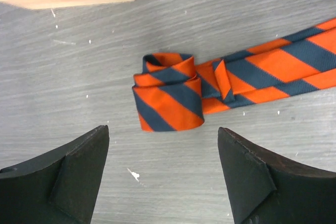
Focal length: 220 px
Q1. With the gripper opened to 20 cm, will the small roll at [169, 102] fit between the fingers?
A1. Yes

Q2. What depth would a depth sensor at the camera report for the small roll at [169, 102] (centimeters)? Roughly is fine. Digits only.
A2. 21

